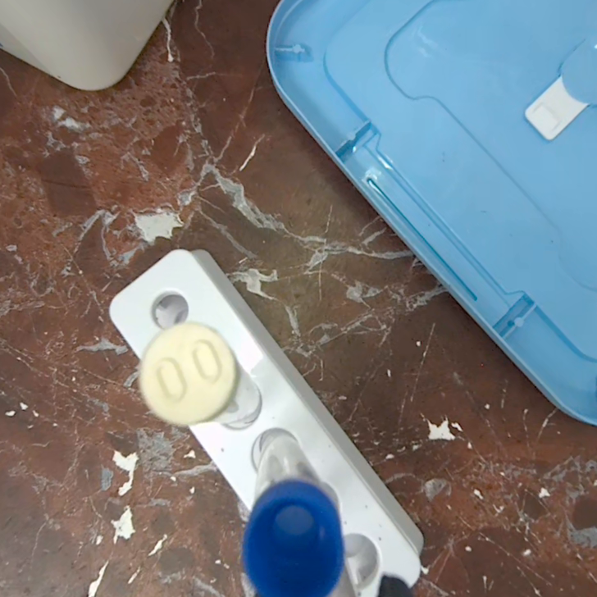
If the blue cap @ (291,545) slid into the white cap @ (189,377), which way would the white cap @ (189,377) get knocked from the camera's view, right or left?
left
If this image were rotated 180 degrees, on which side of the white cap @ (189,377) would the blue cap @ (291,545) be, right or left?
left
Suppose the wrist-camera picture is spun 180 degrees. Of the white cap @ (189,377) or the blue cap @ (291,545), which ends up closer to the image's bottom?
the white cap
